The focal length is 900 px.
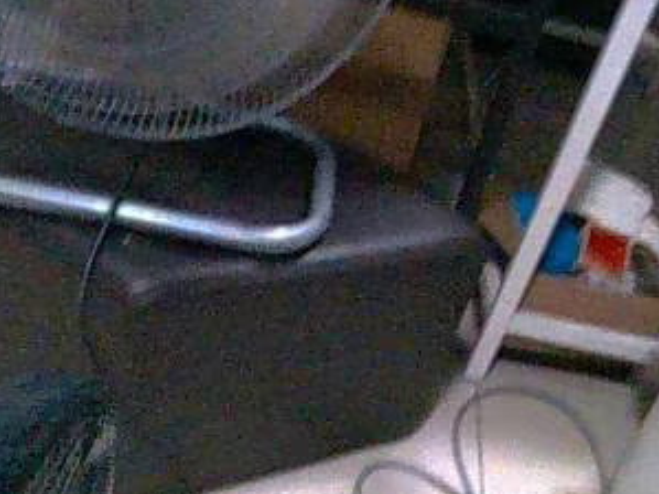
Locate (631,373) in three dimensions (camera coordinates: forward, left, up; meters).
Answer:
(1.260, -0.432, -0.182)

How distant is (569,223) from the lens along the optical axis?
1.192 m

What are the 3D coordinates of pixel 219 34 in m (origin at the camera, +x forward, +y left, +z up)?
(0.742, 0.089, 0.170)

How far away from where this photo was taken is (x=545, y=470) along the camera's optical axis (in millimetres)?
1090

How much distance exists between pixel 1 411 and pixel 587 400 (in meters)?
1.203

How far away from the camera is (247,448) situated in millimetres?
948

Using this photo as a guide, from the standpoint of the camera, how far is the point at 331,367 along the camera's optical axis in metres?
0.932

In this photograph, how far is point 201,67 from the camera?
0.758 meters

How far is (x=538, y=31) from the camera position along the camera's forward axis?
0.961 metres

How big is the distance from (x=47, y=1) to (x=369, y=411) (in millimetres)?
547

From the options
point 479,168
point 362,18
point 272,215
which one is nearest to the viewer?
point 362,18

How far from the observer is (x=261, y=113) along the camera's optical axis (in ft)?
2.561

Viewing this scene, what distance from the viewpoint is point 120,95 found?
791 mm

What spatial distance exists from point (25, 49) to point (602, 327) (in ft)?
2.509

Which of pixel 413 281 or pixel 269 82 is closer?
pixel 269 82

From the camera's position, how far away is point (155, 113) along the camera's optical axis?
795mm

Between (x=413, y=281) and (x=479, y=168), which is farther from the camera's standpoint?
(x=479, y=168)

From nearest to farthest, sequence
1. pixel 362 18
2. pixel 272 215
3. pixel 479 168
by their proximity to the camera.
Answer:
1. pixel 362 18
2. pixel 272 215
3. pixel 479 168

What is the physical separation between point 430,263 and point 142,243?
11.52 inches

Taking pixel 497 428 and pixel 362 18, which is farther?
pixel 497 428

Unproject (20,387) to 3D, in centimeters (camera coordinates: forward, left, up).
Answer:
(8.8, 3.1, -1.4)

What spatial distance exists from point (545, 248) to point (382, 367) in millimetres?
320

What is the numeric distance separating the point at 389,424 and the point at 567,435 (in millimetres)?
259
